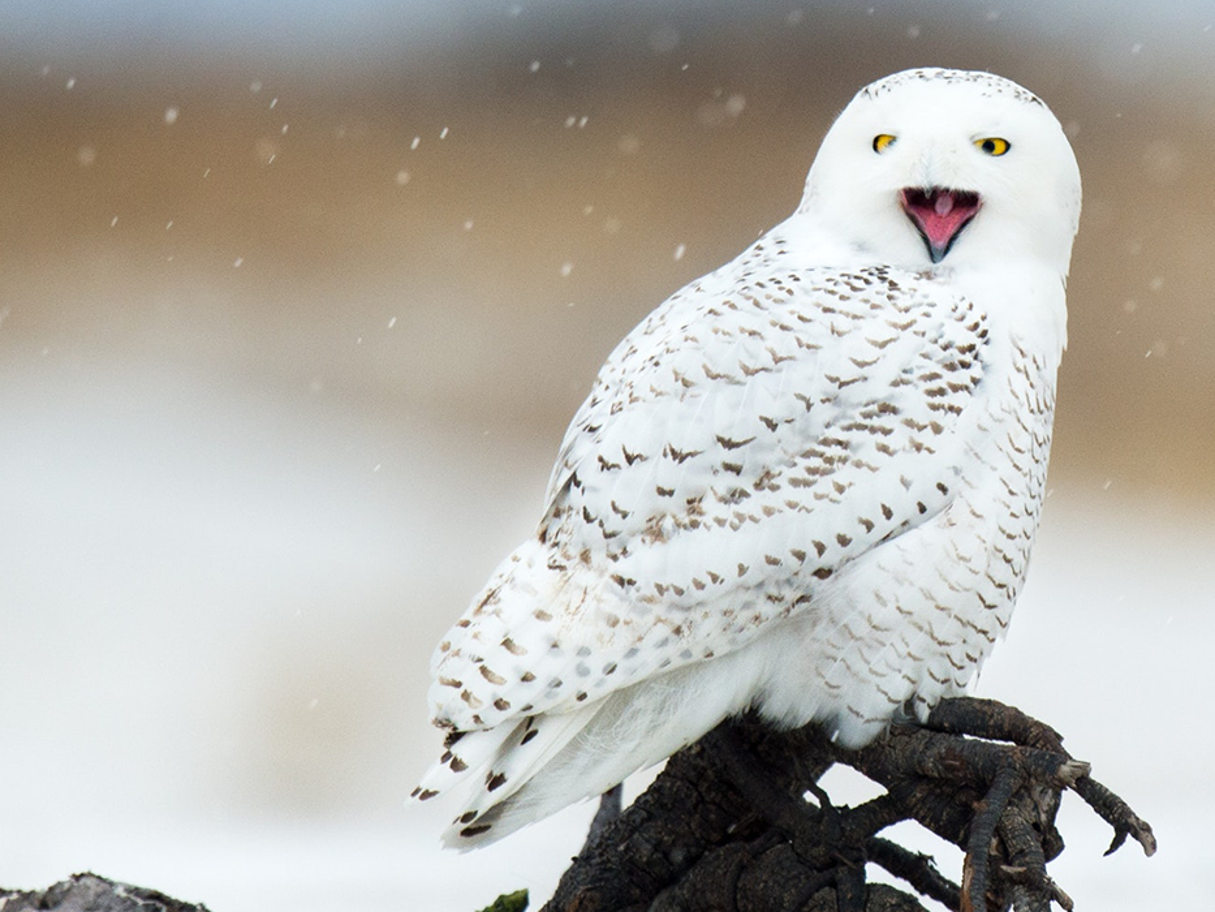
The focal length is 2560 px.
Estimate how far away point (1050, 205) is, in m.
1.565
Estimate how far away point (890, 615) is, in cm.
148.4
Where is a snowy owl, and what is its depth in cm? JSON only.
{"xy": [788, 468], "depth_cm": 149.1}
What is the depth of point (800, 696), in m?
1.524
